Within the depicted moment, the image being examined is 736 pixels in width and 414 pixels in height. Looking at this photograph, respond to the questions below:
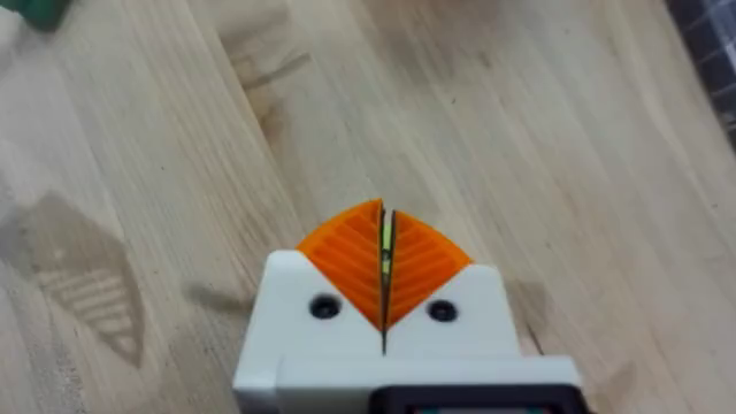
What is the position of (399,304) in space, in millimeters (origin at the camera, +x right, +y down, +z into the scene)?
(9, 36, 145)

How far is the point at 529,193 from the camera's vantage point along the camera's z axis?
10.04 inches

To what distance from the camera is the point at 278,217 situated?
0.783ft

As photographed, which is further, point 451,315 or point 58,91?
point 58,91

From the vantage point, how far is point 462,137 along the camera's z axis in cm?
25.9

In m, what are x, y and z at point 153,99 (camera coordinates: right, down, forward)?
(-0.129, -0.060, 0.248)

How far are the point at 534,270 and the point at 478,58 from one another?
0.139 metres

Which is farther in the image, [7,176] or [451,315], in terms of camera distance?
[7,176]

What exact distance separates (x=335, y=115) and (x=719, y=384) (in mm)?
270

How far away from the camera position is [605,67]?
11.01 inches

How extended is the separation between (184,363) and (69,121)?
15.3 centimetres

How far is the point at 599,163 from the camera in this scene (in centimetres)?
26.4

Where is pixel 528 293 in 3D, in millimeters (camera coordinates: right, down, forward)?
(89, 53, 241)

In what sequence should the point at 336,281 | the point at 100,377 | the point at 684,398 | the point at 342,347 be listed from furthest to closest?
the point at 684,398 → the point at 100,377 → the point at 336,281 → the point at 342,347

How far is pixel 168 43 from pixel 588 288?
0.291 meters

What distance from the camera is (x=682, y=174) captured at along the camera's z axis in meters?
0.267

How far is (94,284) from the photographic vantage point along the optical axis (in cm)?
22.2

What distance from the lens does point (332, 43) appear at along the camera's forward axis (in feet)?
0.874

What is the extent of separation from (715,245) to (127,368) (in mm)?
344

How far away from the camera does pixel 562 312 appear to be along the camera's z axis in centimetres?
24.0

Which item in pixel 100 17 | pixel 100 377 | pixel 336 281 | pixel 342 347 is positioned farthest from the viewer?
pixel 100 17

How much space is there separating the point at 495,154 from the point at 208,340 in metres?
0.195

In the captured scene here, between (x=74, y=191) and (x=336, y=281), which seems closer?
(x=336, y=281)
